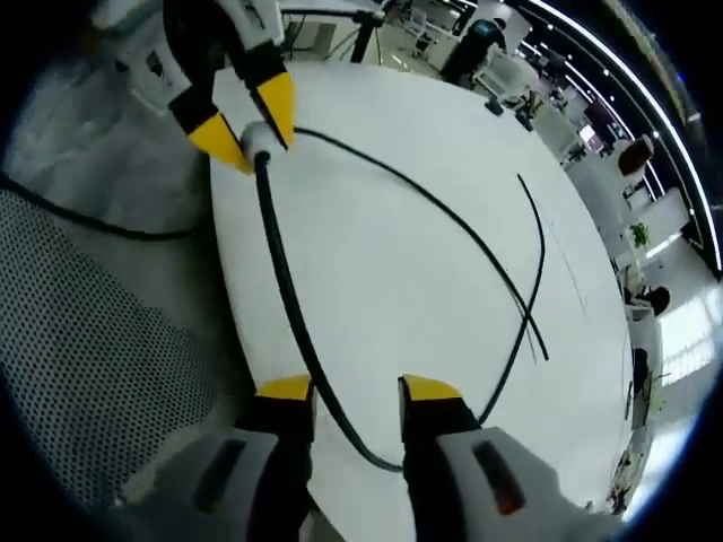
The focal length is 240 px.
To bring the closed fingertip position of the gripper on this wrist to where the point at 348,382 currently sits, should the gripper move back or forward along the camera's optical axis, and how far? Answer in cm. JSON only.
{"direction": "forward", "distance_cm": 5.4}

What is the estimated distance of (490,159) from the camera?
394mm

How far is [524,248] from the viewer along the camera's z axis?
1.053 ft

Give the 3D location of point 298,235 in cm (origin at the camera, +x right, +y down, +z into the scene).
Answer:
(-5.8, -3.6, 21.2)

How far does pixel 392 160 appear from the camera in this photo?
0.944ft

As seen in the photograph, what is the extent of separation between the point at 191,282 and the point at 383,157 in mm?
264

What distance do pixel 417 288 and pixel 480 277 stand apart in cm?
9.5

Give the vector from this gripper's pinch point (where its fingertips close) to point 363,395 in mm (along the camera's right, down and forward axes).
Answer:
(-3, 38, 53)

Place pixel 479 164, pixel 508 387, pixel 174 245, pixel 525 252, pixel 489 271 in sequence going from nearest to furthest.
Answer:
pixel 174 245 → pixel 508 387 → pixel 489 271 → pixel 525 252 → pixel 479 164

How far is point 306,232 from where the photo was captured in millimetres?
215

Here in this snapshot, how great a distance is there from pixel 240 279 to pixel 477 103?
31.36 inches

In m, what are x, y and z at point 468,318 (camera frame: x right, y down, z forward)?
(0.114, 0.048, 0.237)

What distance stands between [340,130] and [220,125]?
230mm

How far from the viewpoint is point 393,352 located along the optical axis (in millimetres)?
200

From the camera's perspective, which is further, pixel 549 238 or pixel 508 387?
pixel 549 238

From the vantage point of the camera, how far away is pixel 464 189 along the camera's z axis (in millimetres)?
317

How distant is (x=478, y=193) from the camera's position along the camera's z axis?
326 millimetres

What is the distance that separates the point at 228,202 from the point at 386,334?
0.196 metres

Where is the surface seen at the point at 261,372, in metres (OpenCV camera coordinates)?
(-0.078, 0.075, 0.161)

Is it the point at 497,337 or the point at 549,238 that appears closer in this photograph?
the point at 497,337

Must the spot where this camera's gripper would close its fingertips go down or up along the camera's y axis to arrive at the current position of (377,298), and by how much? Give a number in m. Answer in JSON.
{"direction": "up", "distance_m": 0.040}

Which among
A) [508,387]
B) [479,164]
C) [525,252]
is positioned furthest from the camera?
[479,164]

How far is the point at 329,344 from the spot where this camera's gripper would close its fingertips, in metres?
0.068

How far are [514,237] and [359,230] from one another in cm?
25.9

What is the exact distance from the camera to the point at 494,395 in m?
0.212

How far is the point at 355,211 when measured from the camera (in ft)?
0.786
